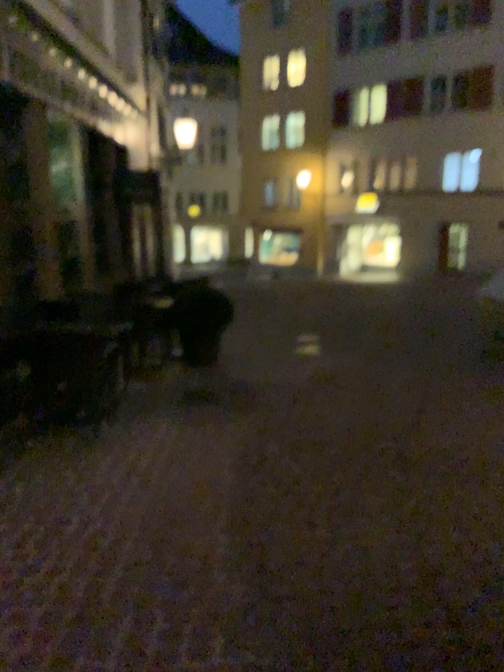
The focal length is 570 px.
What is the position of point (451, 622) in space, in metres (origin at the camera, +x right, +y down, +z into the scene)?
(0.70, 1.03, 1.99)

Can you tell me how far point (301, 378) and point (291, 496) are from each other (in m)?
1.71

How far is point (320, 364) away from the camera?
485 cm

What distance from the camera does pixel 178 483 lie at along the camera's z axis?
128 inches

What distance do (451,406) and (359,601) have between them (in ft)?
6.36

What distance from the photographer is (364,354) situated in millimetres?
4992

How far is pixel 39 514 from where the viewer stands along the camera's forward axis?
2.81m

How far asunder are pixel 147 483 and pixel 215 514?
0.61 meters

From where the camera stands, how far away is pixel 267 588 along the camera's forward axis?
2197 millimetres

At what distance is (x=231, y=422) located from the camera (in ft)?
13.0

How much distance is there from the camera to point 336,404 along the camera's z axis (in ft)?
13.2

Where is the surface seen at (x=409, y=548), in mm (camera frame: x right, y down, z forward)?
(665, 923, 2383)

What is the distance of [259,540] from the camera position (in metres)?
2.53

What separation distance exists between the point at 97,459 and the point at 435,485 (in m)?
2.10

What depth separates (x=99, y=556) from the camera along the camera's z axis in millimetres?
2443

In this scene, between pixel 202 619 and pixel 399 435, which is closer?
pixel 202 619

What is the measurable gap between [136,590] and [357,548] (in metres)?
0.93

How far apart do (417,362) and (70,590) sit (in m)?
3.30

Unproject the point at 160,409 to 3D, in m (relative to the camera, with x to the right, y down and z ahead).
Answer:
(-0.67, 0.60, 4.22)
